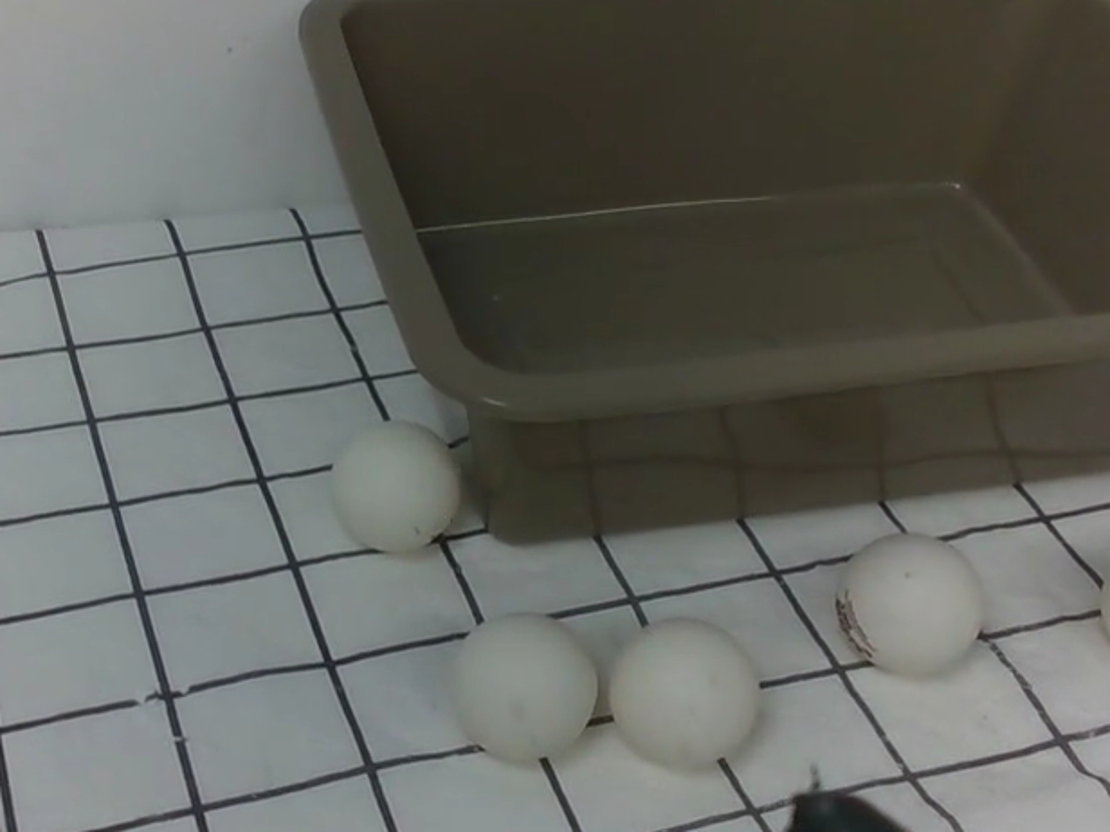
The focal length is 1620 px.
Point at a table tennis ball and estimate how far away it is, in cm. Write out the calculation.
Pixel: (910, 604)
Opposite edges: (889, 670), (933, 538)
Size in pixels = √((933 − 889)² + (670 − 538)²) = 139 px
Real size ≈ 4.0 cm
Distance = focal length × real size ÷ size in pixels = 1620 × 4.0 ÷ 139 = 46.6 cm
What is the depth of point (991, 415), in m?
0.49
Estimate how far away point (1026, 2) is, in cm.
61.8
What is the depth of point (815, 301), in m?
0.61
